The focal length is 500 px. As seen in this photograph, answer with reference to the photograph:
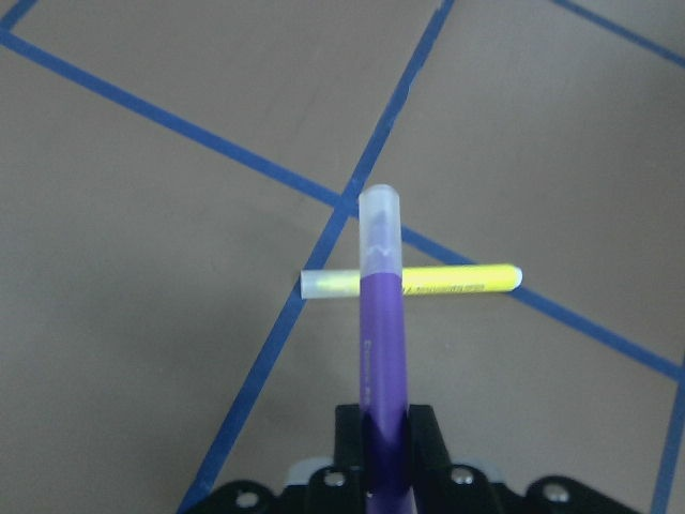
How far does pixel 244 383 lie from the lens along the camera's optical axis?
276 mm

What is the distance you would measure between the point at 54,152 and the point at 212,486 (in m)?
0.216

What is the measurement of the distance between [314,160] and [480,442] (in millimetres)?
202

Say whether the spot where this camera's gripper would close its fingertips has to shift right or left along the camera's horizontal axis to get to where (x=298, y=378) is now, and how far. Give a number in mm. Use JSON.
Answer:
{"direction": "left", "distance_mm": 40}

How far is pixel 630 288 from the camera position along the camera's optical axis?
33.5 cm

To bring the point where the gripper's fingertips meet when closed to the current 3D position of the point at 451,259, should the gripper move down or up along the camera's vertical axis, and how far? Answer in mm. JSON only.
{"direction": "up", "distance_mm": 56}

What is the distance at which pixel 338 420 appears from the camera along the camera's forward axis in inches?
5.68

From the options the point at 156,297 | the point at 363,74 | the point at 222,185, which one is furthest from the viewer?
the point at 363,74

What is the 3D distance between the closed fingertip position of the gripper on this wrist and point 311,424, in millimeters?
125

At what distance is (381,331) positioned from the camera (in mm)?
161

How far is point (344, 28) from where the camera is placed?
364 mm

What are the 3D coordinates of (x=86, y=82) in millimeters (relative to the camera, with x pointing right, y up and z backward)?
(-167, 111, -316)

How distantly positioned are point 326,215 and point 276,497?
8.83 inches

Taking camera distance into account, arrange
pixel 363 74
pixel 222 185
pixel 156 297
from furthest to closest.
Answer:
pixel 363 74 → pixel 222 185 → pixel 156 297

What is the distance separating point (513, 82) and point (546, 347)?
0.650 feet

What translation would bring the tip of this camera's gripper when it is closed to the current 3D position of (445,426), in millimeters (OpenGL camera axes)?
(45, -40, -126)

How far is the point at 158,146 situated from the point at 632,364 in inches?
13.08

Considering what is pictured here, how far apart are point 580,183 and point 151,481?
0.332 metres

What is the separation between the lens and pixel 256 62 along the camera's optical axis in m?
0.342

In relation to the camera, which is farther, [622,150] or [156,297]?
[622,150]

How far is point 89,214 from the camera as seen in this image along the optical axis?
29.1 centimetres

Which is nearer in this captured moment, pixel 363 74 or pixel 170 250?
pixel 170 250

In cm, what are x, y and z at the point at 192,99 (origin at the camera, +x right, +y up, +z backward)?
(-10.2, 10.3, -32.5)

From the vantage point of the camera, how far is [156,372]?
27.1 cm

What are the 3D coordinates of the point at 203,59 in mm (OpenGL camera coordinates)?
(-97, 134, -336)

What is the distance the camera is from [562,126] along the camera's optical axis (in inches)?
14.51
